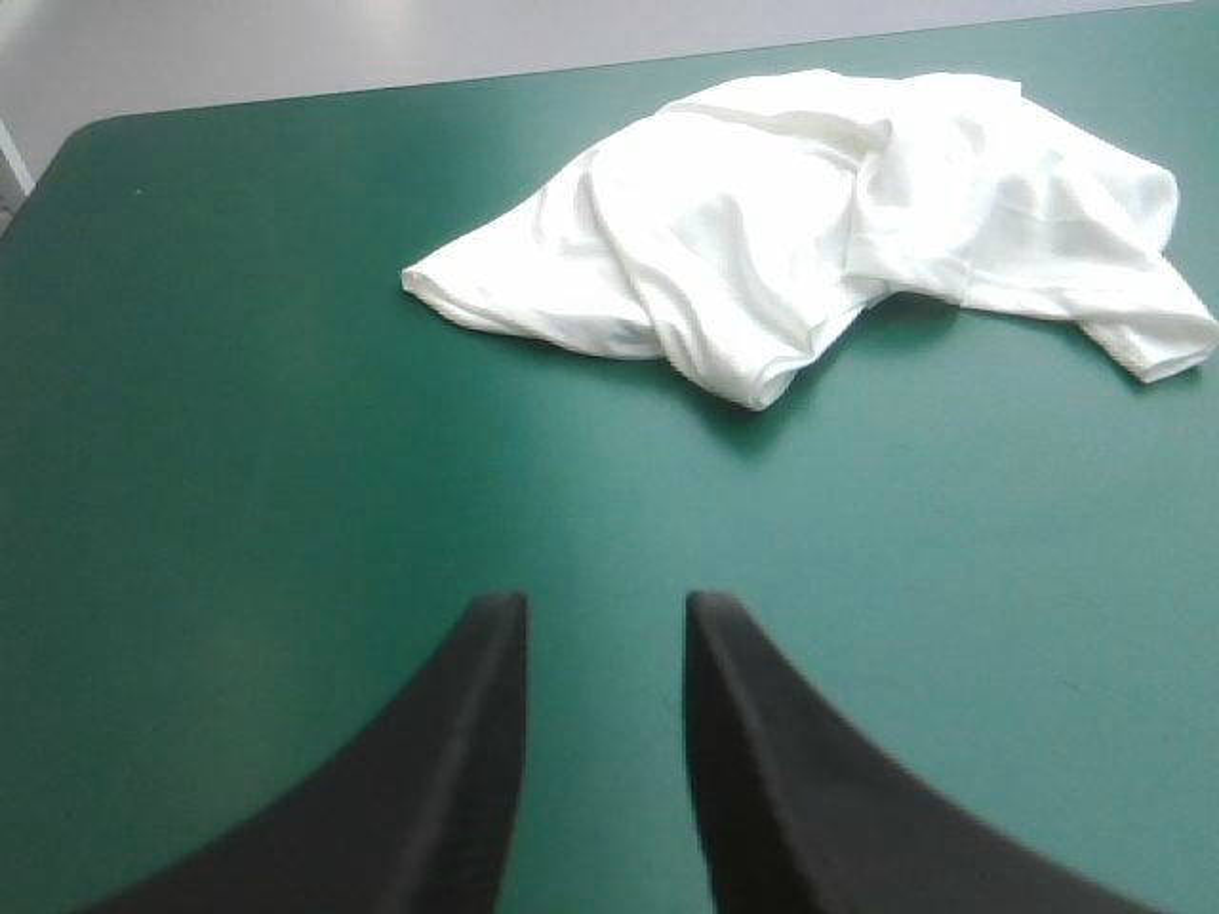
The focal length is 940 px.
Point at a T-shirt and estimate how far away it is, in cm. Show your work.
Location: (839, 200)
Edges: (412, 265), (1176, 213)
Apparent size = sqrt((1176 - 412)**2 + (265 - 213)**2) = 766 px
Actual size ~ 39.6 cm
Distance from the camera = focal length * actual size / apparent size = 940 * 39.6 / 766 = 48.6 cm
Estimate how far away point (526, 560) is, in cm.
37.6
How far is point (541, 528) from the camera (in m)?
0.387
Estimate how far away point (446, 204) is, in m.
0.575
